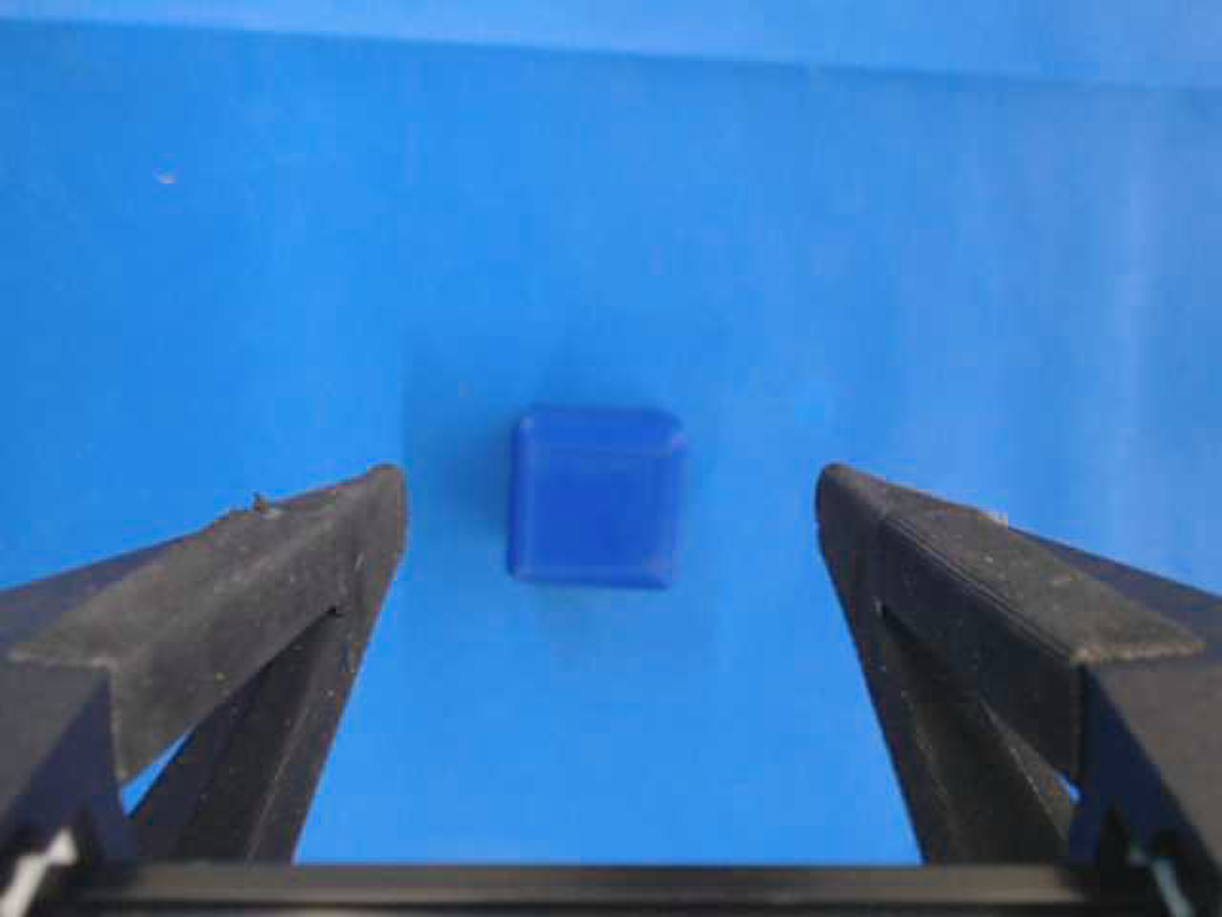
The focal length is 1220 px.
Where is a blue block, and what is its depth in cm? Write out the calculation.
Pixel: (596, 497)
Edges: (508, 492), (682, 499)
Size in pixels = √((682 − 508)² + (499 − 492)²) = 174 px
True size ≈ 4.1 cm
Depth = focal length × true size ÷ size in pixels = 1220 × 4.1 ÷ 174 = 28.7 cm
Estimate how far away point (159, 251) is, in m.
0.31
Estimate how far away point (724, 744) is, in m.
0.33
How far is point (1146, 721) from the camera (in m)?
0.09
